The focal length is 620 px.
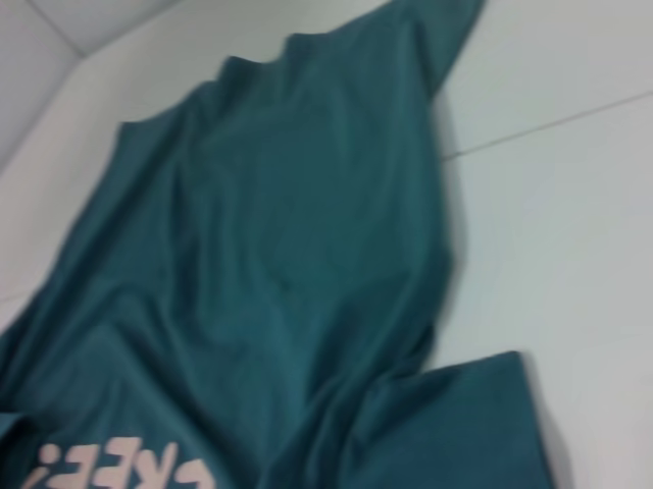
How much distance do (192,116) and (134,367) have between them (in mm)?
318

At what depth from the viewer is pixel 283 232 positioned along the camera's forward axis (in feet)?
1.500

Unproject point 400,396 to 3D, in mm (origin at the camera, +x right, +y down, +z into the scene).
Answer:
(32, 71, 293)

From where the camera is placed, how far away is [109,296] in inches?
21.25

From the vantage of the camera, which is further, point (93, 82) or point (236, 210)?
point (93, 82)

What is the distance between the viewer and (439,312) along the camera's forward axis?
32.9 cm

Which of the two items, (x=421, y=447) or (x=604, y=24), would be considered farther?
(x=604, y=24)

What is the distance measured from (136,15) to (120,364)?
80.7cm

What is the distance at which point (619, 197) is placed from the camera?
31.4cm

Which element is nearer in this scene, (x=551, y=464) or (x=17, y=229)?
(x=551, y=464)

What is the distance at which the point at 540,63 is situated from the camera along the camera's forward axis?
0.413 m

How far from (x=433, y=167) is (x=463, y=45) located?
0.139 metres

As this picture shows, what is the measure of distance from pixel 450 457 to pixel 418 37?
1.192ft

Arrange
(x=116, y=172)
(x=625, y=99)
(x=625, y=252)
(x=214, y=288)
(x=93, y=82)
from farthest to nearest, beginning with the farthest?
1. (x=93, y=82)
2. (x=116, y=172)
3. (x=214, y=288)
4. (x=625, y=99)
5. (x=625, y=252)

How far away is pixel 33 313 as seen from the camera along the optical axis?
0.593 m

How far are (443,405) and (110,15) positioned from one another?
1031 mm

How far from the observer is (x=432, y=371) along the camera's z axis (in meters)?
0.298

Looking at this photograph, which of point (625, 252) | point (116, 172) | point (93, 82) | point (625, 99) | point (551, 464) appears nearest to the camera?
point (551, 464)

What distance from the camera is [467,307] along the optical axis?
0.322 meters

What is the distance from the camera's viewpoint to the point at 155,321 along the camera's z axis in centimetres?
47.6

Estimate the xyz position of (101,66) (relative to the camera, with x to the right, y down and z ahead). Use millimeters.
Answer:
(-394, -309, 1065)

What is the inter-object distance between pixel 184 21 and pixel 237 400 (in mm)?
757

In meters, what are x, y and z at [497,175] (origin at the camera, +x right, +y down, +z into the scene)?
(0.099, -0.043, 0.371)
